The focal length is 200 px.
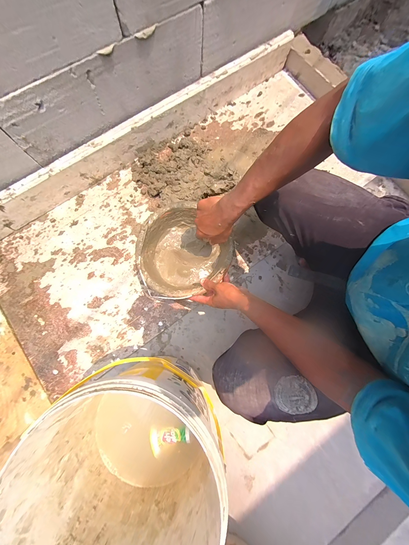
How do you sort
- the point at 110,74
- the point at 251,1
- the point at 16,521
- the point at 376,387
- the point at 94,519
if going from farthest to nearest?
the point at 251,1 > the point at 110,74 > the point at 94,519 > the point at 16,521 > the point at 376,387

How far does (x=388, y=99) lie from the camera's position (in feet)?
0.646

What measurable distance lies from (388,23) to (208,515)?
1694 millimetres

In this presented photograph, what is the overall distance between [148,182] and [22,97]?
1.161 ft

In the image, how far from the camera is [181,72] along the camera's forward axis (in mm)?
642

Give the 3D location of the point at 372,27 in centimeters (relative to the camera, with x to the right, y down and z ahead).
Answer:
(71.2, -103.8, 86.8)

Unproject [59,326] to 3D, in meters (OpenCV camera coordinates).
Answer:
(-0.456, 0.169, 0.645)

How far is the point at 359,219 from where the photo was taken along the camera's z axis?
416mm

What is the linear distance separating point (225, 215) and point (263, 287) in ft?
1.178

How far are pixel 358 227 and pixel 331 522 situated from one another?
2.557 ft

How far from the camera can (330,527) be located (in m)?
0.550

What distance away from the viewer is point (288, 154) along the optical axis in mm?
304

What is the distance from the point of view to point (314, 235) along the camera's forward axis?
1.453 ft

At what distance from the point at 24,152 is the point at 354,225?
849 mm

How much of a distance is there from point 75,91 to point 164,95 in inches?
10.80

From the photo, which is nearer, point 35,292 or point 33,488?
point 33,488

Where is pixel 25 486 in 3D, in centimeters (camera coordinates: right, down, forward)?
(-27.4, 32.7, 31.3)

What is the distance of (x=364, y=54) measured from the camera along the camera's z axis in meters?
0.905

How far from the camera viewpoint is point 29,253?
0.693 metres

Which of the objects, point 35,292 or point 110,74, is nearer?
point 110,74

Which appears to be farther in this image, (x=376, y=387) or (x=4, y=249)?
(x=4, y=249)

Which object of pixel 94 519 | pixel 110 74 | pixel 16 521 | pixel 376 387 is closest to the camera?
pixel 376 387

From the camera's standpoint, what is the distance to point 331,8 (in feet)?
2.643
